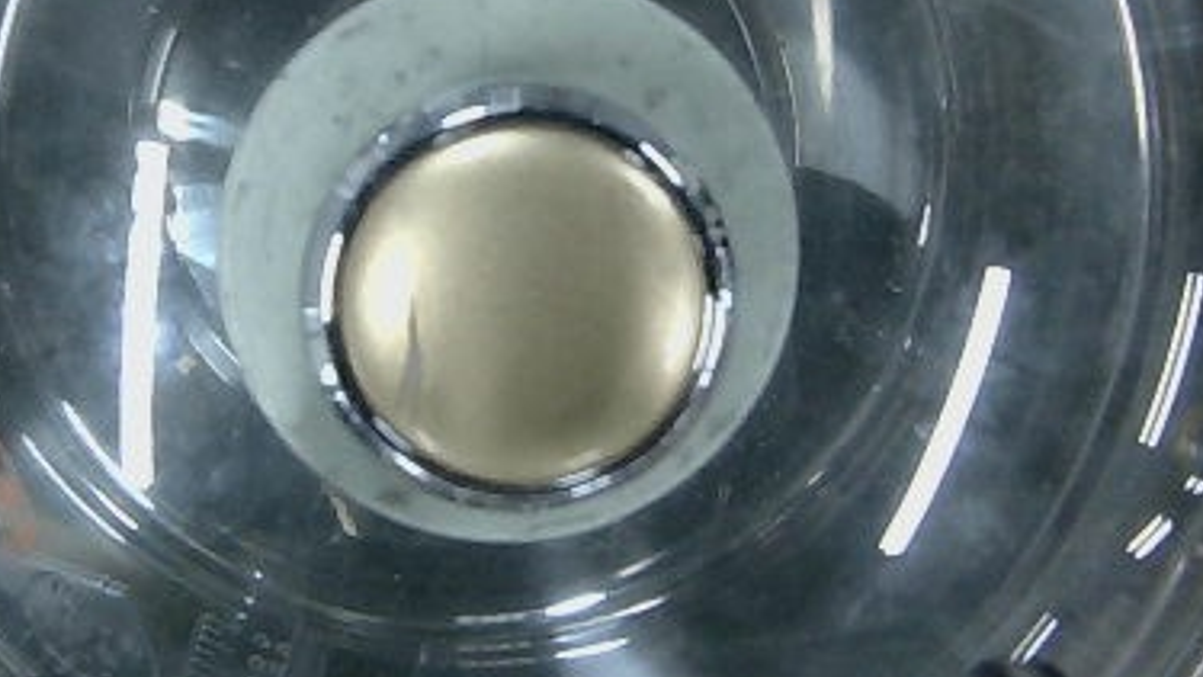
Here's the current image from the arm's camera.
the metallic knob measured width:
0.038m.
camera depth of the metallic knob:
0.150m.
